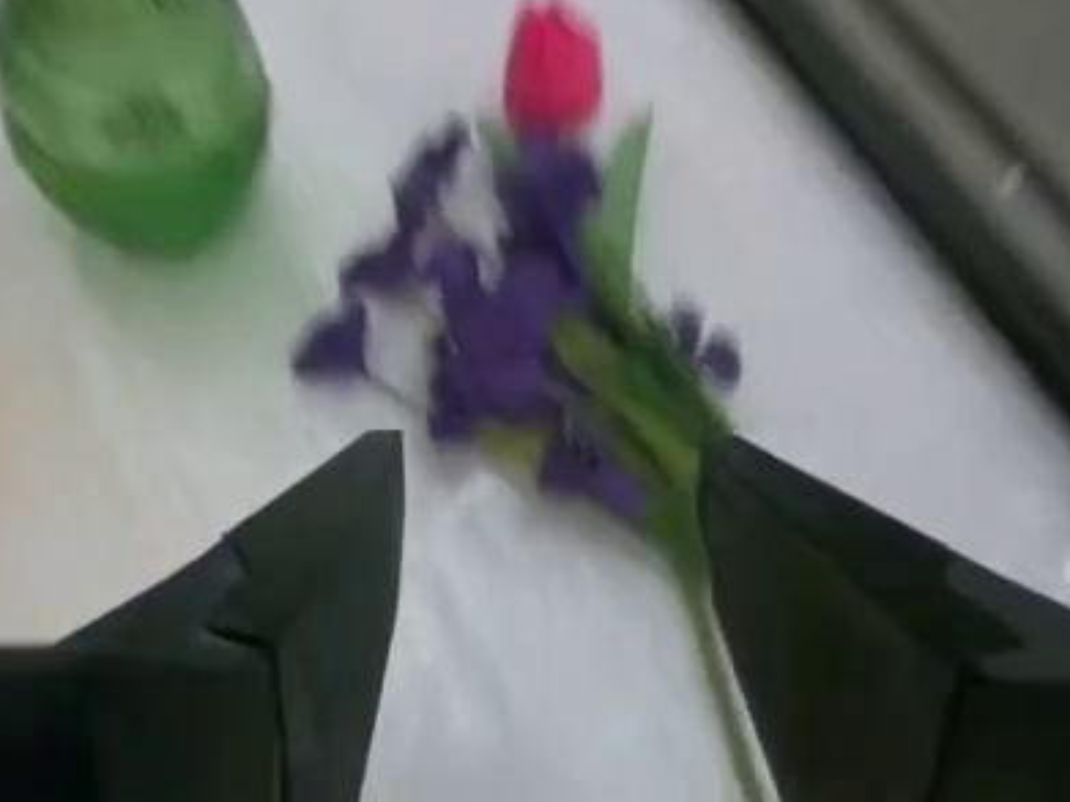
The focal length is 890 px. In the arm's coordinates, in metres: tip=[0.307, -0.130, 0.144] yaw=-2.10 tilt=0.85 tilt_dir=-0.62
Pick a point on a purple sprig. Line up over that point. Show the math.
Purple sprig: at (513, 351)
Spot straight below the gripper: (456, 638)
Gap right in the picture ≈ 0.014 m
Gap up in the picture ≈ 0.079 m
Picture right, in the arm's axes = (cos(yaw), sin(yaw)) = (cos(-2.10), sin(-2.10)) = (-0.505, -0.863)
Picture up, in the arm's axes = (-sin(yaw), cos(yaw)) = (0.863, -0.505)
Move = gap right · picture right + gap up · picture up = 0.014 · (-0.505, -0.863) + 0.079 · (0.863, -0.505) = (0.061, -0.052) m
Goal = tip + move = (0.307, -0.130) + (0.061, -0.052) = (0.368, -0.182) m
Distance to move = √(0.061² + (-0.052)²) = 0.080 m
Already lined up (within 0.02 m)? 0.080 ≥ 0.02, so no
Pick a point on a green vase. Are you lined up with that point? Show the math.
Green vase: at (129, 105)
Spot straight below the gripper: (456, 638)
Gap right in the picture ≈ -0.088 m
Gap up in the picture ≈ 0.111 m
Picture right, in the arm's axes = (cos(yaw), sin(yaw)) = (cos(-2.10), sin(-2.10)) = (-0.505, -0.863)
Picture up, in the arm's axes = (-sin(yaw), cos(yaw)) = (0.863, -0.505)
Move = gap right · picture right + gap up · picture up = -0.088 · (-0.505, -0.863) + 0.111 · (0.863, -0.505) = (0.140, 0.020) m
Goal = tip + move = (0.307, -0.130) + (0.140, 0.020) = (0.447, -0.110) m
Distance to move = √(0.140² + 0.020²) = 0.141 m
Lined up (within 0.02 m)? 0.141 ≥ 0.02, so no
